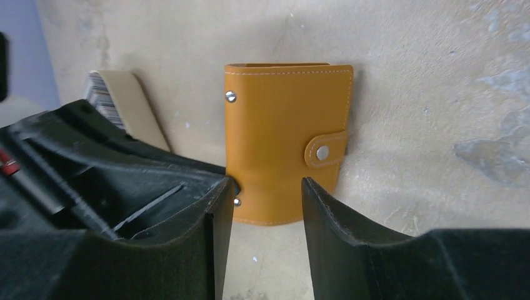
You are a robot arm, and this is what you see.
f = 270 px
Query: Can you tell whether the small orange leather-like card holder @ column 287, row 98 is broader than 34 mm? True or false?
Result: true
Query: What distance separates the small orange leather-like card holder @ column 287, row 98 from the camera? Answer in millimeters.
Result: 150
